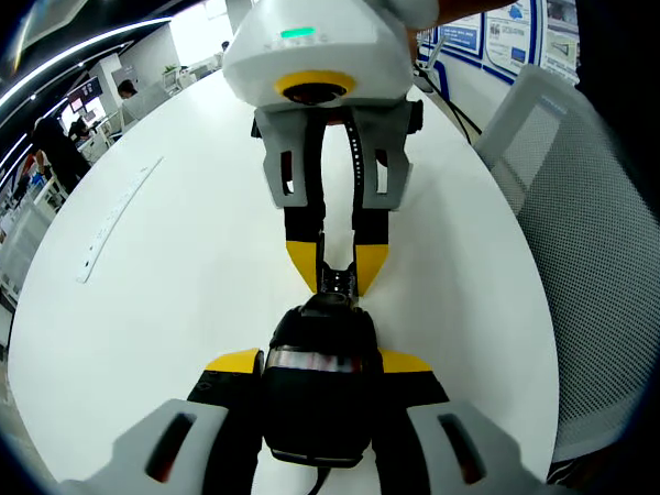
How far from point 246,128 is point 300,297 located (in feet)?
1.14

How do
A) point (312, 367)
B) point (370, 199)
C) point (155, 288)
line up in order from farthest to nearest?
1. point (155, 288)
2. point (370, 199)
3. point (312, 367)

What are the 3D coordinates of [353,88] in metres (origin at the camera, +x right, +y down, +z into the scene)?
(0.009, -0.057, 0.069)

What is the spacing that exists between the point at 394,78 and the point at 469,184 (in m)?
0.23

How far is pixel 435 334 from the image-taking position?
145 millimetres

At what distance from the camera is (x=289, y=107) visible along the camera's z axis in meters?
0.11

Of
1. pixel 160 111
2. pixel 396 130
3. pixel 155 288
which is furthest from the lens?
pixel 160 111

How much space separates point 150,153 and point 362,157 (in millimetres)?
546

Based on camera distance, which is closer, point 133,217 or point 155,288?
point 155,288

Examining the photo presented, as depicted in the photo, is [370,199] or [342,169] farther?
[342,169]

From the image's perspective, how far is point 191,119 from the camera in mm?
474

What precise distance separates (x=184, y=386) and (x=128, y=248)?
0.678 ft

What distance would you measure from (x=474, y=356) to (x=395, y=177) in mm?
137

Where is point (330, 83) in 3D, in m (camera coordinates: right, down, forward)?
(0.000, -0.052, 0.060)

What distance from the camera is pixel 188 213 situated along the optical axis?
240mm

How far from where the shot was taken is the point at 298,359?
2.97 inches

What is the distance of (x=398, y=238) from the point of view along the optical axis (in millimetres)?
197

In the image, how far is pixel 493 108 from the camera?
1492mm

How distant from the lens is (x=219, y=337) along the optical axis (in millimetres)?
155

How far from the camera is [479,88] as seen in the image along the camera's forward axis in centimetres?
157.6

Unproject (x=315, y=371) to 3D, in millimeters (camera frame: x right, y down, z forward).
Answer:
(-5, 43, 73)

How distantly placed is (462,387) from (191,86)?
1.61 m

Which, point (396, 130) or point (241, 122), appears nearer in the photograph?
point (396, 130)
